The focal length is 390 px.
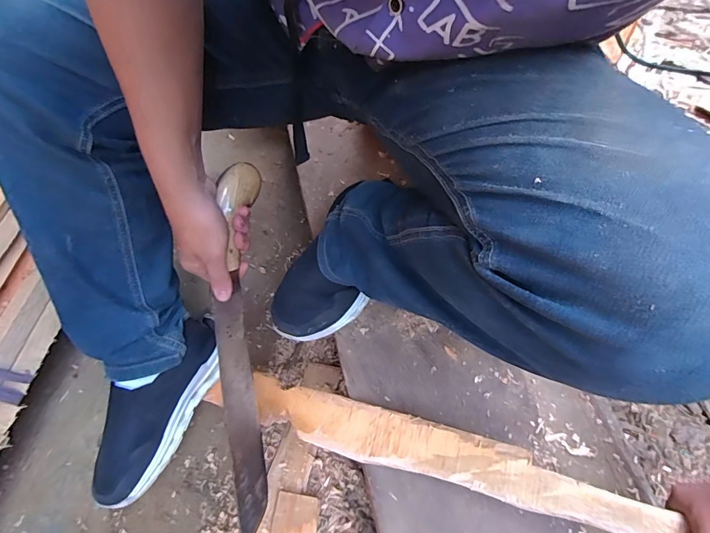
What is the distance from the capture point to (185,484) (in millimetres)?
575

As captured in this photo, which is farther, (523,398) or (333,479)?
(333,479)

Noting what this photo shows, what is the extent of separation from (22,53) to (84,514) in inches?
21.46

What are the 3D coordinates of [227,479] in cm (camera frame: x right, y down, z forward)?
(-19.4, 32.5, 60.3)

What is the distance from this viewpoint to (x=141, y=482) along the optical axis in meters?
0.506

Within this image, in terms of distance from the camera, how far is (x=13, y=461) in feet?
1.725

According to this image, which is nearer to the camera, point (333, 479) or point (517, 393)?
point (517, 393)

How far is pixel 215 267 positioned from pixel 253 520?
0.310 m

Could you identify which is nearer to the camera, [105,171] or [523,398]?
[105,171]

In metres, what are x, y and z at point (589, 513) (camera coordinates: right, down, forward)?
(0.203, 0.212, 0.342)

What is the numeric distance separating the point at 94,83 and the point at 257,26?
0.537ft

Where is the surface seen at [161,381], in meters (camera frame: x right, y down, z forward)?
(-0.257, 0.153, 0.520)

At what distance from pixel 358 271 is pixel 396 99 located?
0.615ft

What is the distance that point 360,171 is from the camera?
72.3 cm

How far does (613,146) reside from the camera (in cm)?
19.9

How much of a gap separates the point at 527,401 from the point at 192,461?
19.02 inches

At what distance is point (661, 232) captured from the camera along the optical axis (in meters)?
0.167

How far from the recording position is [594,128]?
0.687 feet

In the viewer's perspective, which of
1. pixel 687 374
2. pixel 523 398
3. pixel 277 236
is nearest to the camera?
pixel 687 374

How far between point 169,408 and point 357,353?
0.264m

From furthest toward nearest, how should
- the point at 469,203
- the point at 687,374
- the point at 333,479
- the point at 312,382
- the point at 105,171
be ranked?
the point at 312,382
the point at 333,479
the point at 105,171
the point at 469,203
the point at 687,374

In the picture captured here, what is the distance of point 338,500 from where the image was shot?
59.0 centimetres

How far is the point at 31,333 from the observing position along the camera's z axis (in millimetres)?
491
